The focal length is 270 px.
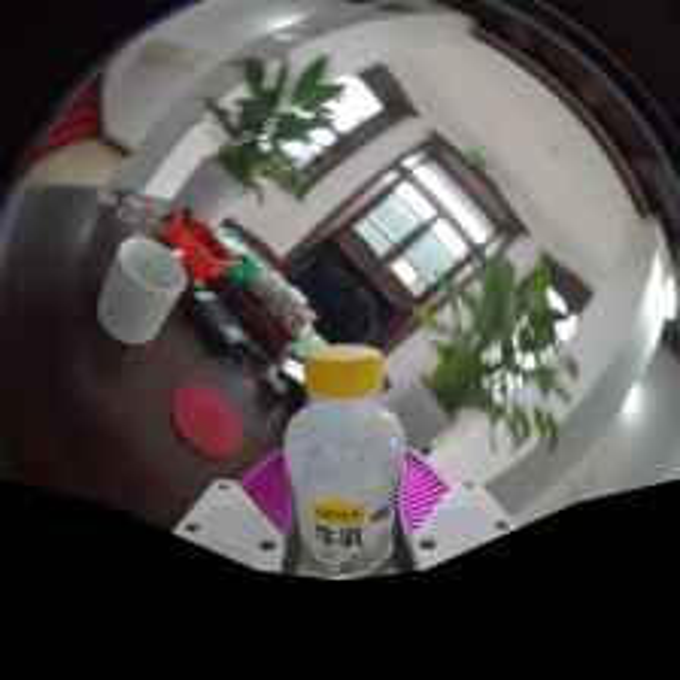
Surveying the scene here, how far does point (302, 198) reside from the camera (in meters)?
3.082

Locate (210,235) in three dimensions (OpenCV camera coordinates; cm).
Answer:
(-26.3, -21.1, 46.4)

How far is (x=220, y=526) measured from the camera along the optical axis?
0.065 metres

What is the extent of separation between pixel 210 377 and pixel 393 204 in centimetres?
360.2

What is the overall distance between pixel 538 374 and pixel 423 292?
318.9 centimetres

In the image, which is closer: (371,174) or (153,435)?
(153,435)

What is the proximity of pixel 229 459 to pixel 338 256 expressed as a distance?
0.938 meters

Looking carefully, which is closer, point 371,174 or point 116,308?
point 116,308

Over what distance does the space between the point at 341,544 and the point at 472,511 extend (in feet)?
0.237

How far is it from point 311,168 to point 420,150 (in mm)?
1463

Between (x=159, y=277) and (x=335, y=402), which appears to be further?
(x=159, y=277)

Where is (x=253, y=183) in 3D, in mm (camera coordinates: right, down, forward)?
(-197, -351, 503)

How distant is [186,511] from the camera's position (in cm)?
15.5

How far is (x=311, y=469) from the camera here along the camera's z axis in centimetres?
10.0

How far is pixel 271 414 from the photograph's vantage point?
35.0cm

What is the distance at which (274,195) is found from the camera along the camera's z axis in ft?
10.090

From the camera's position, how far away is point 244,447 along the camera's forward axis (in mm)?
267

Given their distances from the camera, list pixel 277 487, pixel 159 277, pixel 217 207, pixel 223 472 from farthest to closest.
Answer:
1. pixel 217 207
2. pixel 159 277
3. pixel 223 472
4. pixel 277 487

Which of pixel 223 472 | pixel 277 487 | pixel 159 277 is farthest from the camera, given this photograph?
pixel 159 277

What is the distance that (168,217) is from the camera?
0.459 m

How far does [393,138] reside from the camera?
2.712 m

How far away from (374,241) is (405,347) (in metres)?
1.478

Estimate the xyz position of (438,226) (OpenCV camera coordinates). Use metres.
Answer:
(1.326, -1.532, 3.206)
